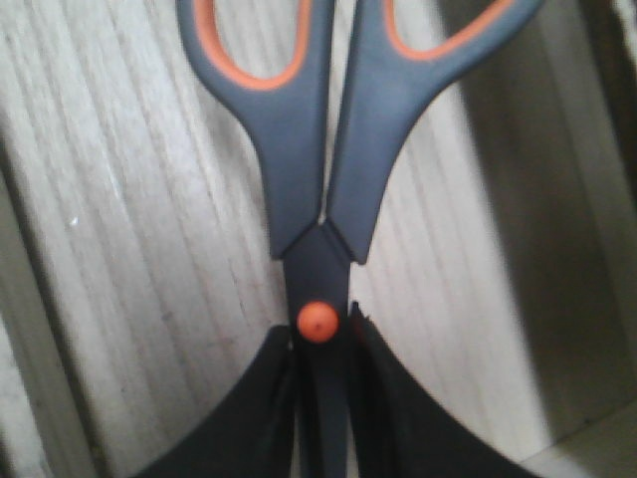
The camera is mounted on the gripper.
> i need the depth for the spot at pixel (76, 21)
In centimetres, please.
15.2
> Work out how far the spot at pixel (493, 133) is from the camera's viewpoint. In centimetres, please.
20.0
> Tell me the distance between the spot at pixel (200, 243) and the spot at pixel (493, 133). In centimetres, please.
12.5
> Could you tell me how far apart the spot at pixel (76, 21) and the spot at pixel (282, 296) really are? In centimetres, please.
10.8
